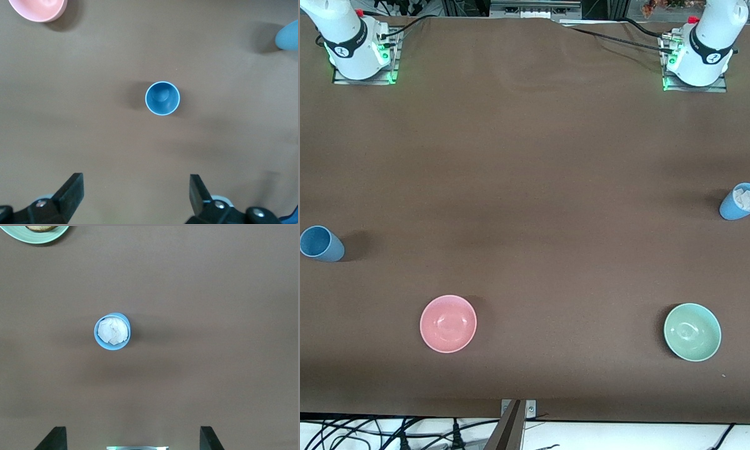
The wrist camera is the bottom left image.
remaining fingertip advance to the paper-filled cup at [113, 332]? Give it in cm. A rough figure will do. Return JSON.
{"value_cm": 36}

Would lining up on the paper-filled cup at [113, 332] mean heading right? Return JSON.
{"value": false}

